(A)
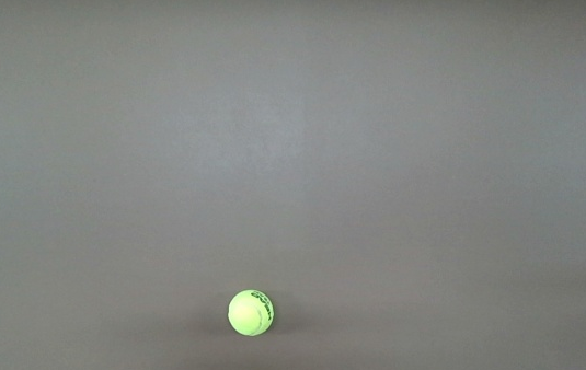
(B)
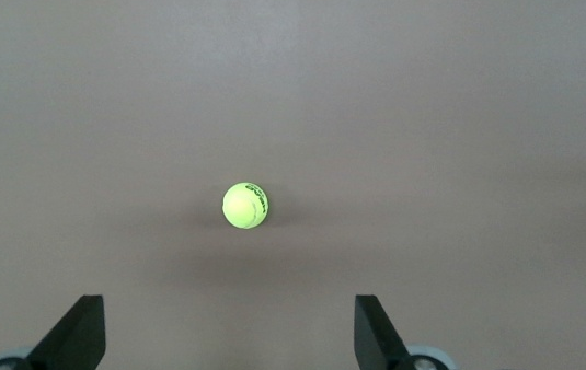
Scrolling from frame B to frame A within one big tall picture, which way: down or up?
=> Up
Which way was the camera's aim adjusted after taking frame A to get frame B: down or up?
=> Down
